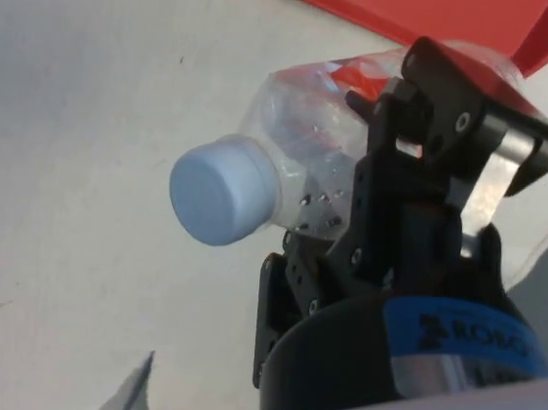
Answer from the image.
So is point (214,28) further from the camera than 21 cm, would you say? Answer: yes
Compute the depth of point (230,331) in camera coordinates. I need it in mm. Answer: roughly 603 mm
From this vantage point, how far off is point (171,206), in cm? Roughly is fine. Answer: roughly 48 cm
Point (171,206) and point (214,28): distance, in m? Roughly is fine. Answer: roughly 0.15 m
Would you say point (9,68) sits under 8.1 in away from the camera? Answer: no
